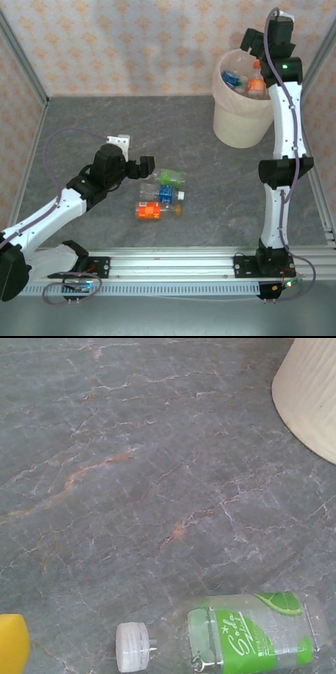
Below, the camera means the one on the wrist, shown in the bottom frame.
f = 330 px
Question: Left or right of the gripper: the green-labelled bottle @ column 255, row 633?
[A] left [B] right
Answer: [B]

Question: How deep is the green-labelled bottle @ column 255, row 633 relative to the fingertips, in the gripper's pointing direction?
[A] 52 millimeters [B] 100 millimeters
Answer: [B]

